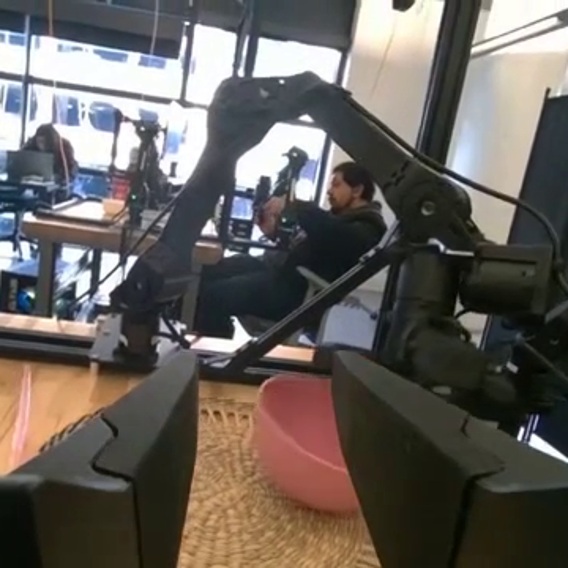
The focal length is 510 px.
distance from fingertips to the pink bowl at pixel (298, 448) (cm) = 33.0
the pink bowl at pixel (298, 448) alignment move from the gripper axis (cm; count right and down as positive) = [5.1, 20.9]
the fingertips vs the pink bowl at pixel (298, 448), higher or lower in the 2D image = higher
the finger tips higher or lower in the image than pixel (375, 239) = lower
